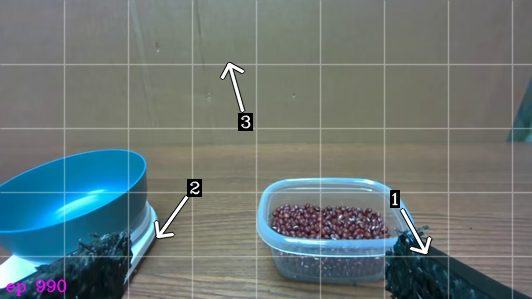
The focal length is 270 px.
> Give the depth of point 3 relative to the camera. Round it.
0.58 meters
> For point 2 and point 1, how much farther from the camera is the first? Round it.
0.29 meters
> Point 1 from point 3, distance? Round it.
0.56 meters
